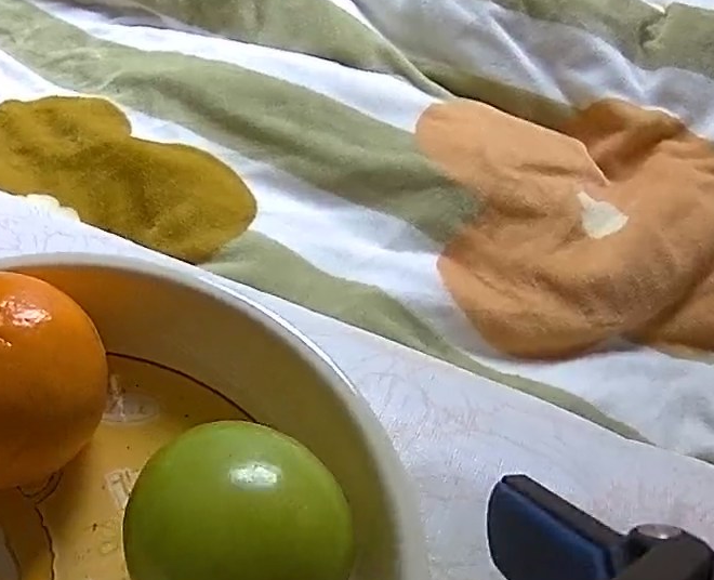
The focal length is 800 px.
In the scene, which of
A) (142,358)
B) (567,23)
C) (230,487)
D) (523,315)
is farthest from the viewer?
(567,23)

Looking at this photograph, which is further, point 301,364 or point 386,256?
point 386,256

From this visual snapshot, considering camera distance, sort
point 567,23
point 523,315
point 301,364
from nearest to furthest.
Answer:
point 301,364 → point 523,315 → point 567,23

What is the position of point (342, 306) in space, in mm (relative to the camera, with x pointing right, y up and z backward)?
(-9, -10, -483)

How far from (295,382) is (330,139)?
0.364m

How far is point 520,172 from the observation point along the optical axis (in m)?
0.552

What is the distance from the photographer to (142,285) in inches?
9.13

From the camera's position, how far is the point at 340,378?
0.700ft

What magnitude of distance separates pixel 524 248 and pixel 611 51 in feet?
0.729

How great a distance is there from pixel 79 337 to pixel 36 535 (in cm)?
6.0

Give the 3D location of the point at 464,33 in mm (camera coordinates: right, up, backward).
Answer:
(93, 210, -642)

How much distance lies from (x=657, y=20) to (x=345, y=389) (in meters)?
0.575

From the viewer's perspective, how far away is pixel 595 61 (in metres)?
0.620

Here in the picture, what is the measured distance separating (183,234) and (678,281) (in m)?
0.331

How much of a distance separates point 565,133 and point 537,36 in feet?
0.285

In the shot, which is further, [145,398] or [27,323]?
[145,398]

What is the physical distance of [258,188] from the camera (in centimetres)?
54.7

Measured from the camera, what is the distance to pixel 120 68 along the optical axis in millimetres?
631

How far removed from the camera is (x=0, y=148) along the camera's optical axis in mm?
574

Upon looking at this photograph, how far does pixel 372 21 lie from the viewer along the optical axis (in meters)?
0.680

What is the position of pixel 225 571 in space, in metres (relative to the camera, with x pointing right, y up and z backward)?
(-0.027, -0.061, -0.166)

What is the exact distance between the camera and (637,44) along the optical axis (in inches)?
25.00

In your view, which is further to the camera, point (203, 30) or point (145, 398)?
point (203, 30)
